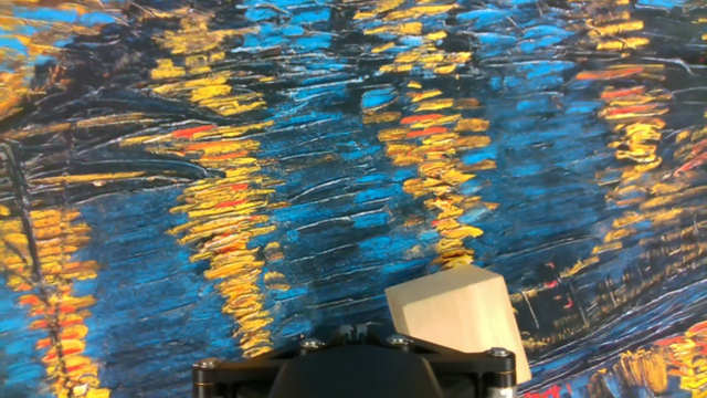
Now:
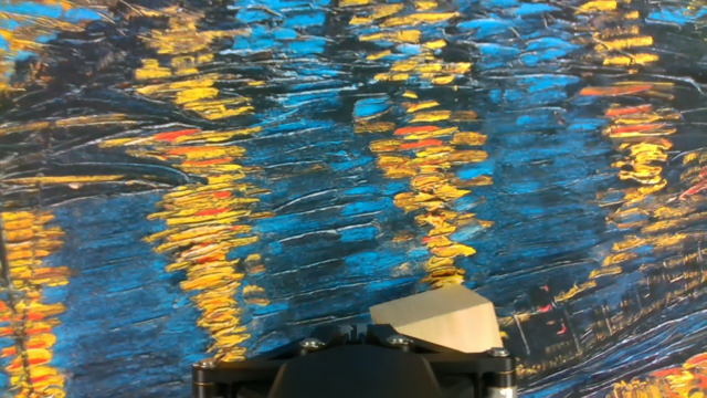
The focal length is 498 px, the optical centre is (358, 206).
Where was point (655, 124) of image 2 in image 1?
[648, 105]
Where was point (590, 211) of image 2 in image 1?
[590, 190]
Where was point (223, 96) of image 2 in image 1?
[236, 93]
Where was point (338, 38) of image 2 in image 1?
[343, 32]
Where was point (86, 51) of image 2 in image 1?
[102, 53]
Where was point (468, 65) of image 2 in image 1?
[469, 54]
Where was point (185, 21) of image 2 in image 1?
[196, 21]
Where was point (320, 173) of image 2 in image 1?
[332, 162]
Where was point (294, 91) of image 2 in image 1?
[303, 85]
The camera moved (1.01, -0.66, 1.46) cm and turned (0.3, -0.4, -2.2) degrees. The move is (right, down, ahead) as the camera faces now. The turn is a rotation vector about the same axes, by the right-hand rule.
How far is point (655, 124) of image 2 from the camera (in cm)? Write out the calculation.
Match in image 1: (648, 105)
Lens distortion: small
With the camera's turn undone = (648, 105) rotated by (-0.3, 0.4, 2.2) degrees = (656, 119)
Parallax in y = 119 - 124 = -5 px, too small to triangulate
Depth ≈ 33.0 cm
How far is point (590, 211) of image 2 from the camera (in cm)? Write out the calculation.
Match in image 1: (590, 190)
Lens distortion: small
With the camera's turn undone = (590, 190) rotated by (-0.3, 0.4, 2.2) degrees = (595, 202)
Parallax in y = 202 - 211 = -9 px, too small to triangulate
Depth ≈ 32.5 cm
